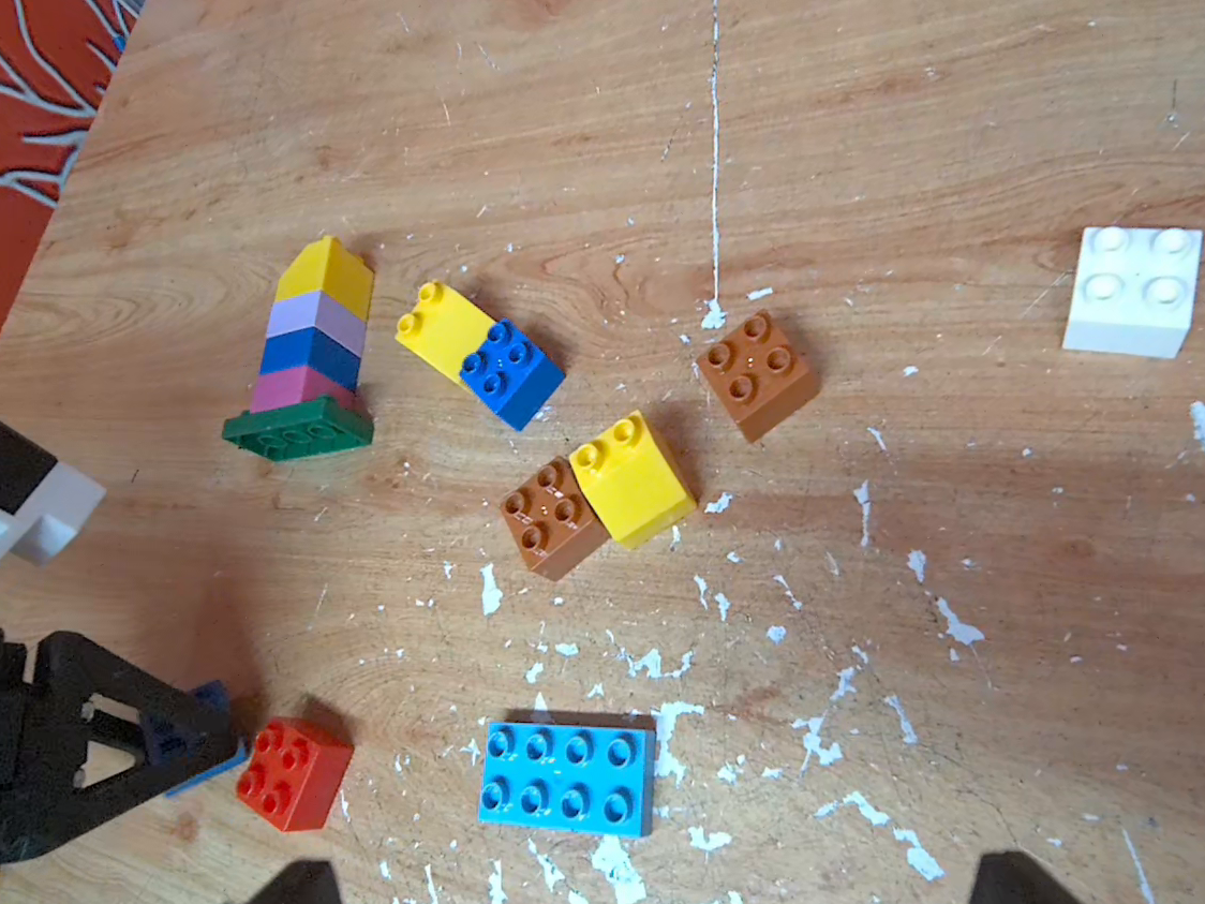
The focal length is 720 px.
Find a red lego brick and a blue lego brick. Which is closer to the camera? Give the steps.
Red lego brick: pixel (294, 774), depth ≈ 28.4 cm
Blue lego brick: pixel (565, 779), depth ≈ 25.2 cm
Depths: 25.2 < 28.4
Answer: blue lego brick
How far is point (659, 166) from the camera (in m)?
0.340
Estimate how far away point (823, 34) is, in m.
0.328
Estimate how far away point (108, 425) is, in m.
0.446
